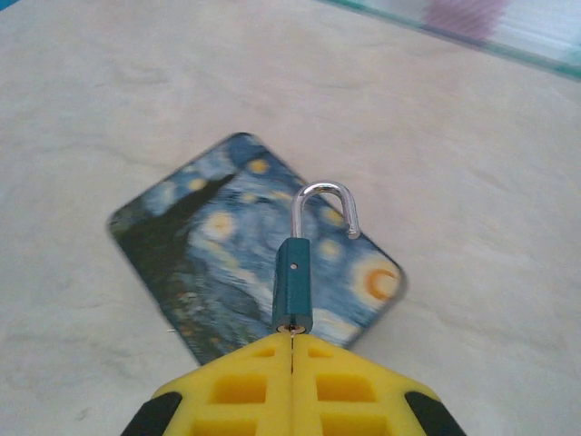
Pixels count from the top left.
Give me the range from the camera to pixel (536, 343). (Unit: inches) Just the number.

10.5

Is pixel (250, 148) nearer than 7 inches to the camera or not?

No

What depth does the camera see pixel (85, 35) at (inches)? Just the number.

19.2

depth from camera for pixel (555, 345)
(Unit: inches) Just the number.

10.5

